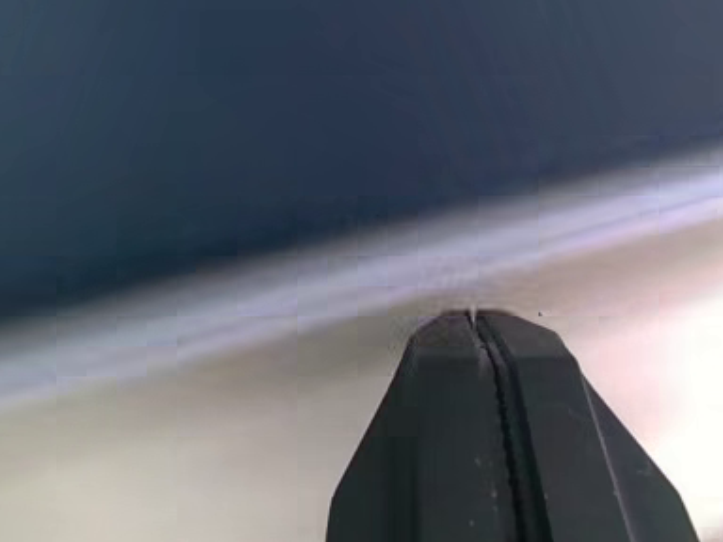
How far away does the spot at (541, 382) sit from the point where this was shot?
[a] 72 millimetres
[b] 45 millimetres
a

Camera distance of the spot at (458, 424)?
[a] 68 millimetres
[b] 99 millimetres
a

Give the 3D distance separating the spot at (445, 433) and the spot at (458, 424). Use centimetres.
0.2 centimetres

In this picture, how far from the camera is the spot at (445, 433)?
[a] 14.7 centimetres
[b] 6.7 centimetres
b

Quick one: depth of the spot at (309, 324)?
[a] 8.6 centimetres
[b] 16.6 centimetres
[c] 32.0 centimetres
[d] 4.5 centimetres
a

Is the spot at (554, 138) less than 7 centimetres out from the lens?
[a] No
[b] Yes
a

